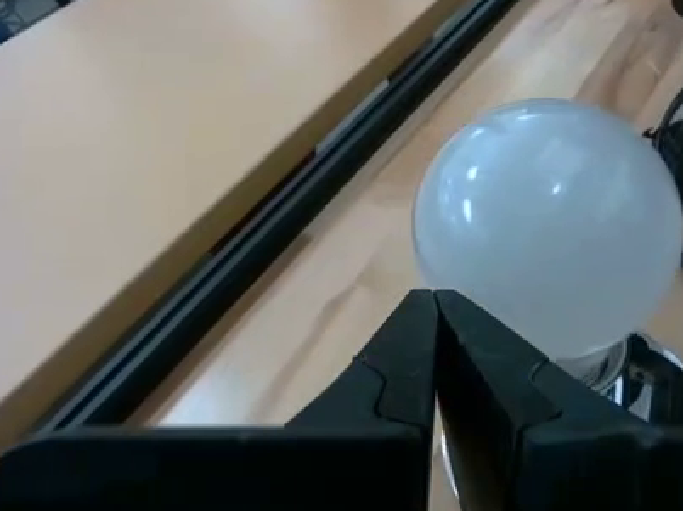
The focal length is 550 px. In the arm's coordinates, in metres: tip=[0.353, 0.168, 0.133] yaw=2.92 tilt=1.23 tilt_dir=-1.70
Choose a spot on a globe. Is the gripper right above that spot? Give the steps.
Globe: pixel (549, 230)
Going straight down, the gripper lands: below the picture
Error right in the picture ≈ 0.025 m
Error up in the picture ≈ 0.010 m
Picture right, in the arm's axes = (cos(yaw), sin(yaw)) = (cos(2.92), sin(2.92)) = (-0.976, 0.220)
Picture up, in the arm's axes = (-sin(yaw), cos(yaw)) = (-0.220, -0.976)
Move = error right * picture right + error up * picture up = 0.025 * (-0.976, 0.220) + 0.010 * (-0.220, -0.976) = (-0.027, -0.004) m
New position = tip + move = (0.353, 0.168) + (-0.027, -0.004) = (0.326, 0.164) m
Distance to move = sqrt((-0.027)^2 + (-0.004)^2) = 0.027 m
Lined up (within 0.02 m)? 0.027 >= 0.02, so no
